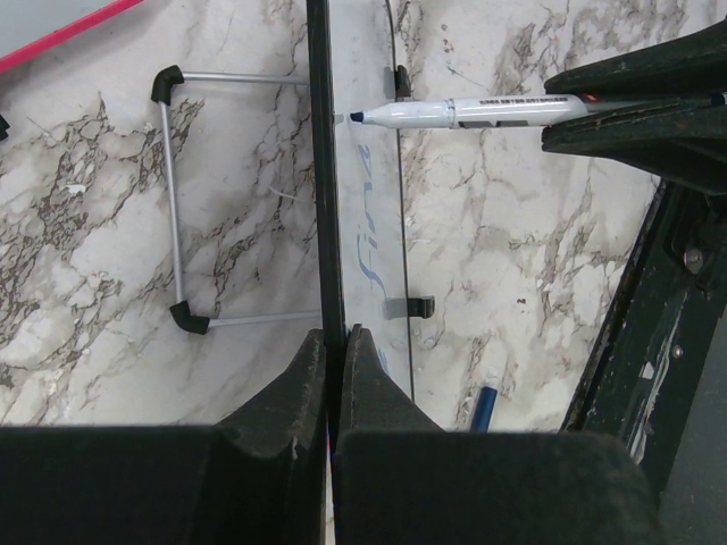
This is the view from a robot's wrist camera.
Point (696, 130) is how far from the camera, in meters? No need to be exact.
0.14 m.
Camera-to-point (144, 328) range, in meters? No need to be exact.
0.28 m.
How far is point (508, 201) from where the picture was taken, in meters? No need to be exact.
0.41 m.
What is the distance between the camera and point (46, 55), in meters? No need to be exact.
0.27 m.
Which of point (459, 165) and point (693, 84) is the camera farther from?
Point (459, 165).
